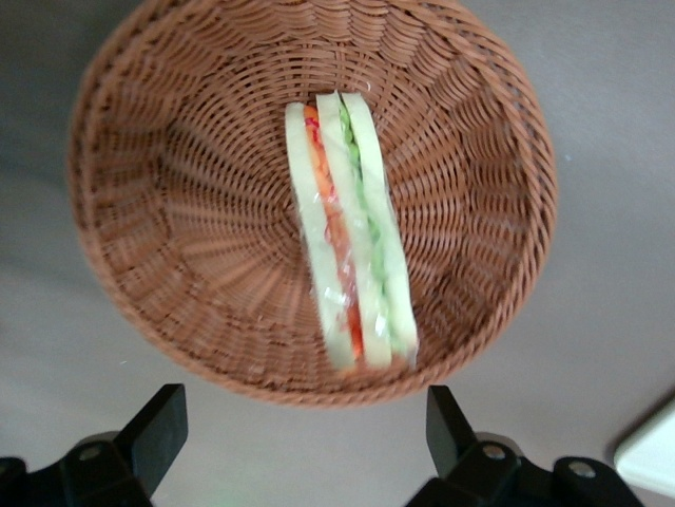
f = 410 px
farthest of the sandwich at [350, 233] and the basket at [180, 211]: The basket
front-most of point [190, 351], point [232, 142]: Point [232, 142]
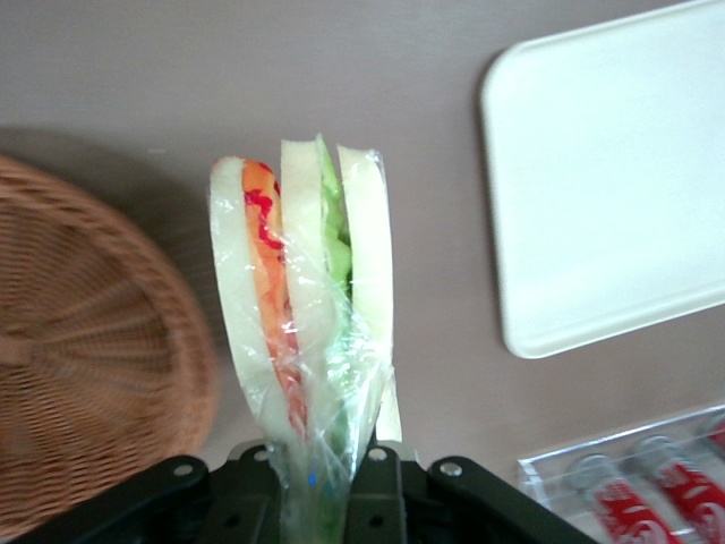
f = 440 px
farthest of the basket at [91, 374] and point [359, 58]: The basket at [91, 374]
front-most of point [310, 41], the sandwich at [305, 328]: The sandwich at [305, 328]
